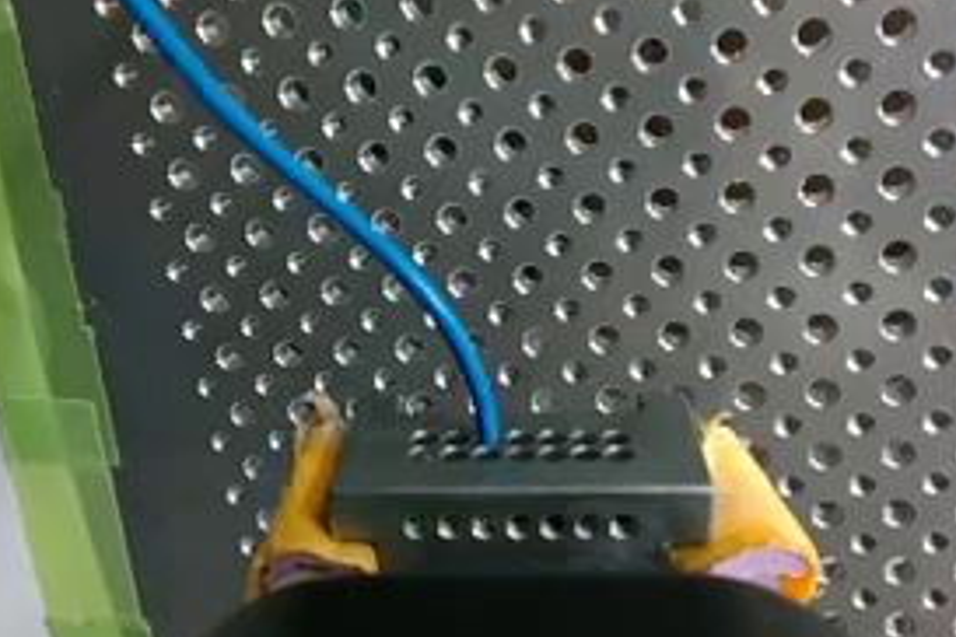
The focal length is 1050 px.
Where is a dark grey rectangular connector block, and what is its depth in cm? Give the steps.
Location: (565, 502)
Edges: (332, 502), (710, 480)
Size in pixels = √((710 - 332)² + (502 - 480)²) = 379 px
True size ≈ 3.9 cm
Depth = focal length · true size / size in pixels = 1050 · 3.9 / 379 = 10.8 cm
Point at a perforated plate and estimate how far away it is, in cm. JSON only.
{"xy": [782, 127], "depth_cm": 27.6}
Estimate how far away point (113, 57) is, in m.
0.30
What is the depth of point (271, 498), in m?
0.35
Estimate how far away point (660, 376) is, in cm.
31.0
